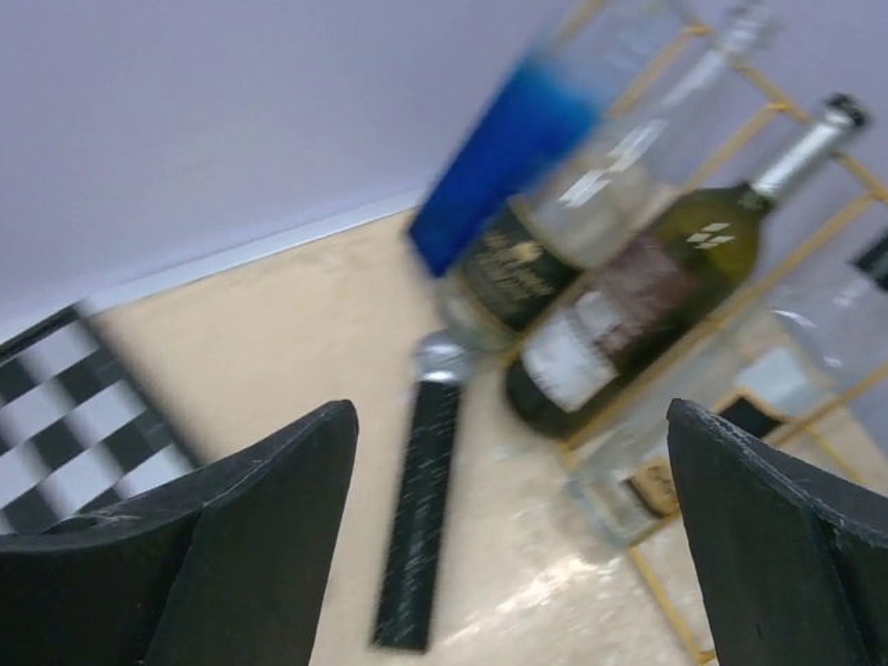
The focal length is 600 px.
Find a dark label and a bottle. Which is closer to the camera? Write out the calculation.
Dark label: at (514, 276), depth ≈ 42.8 cm
Bottle: at (686, 262), depth ≈ 36.9 cm
Compare the depths: 36.9 < 42.8
Answer: bottle
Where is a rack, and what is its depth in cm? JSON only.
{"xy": [779, 107], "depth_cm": 38.0}
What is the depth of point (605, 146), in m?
0.417
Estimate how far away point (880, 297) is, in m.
0.331
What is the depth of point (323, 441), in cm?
12.4
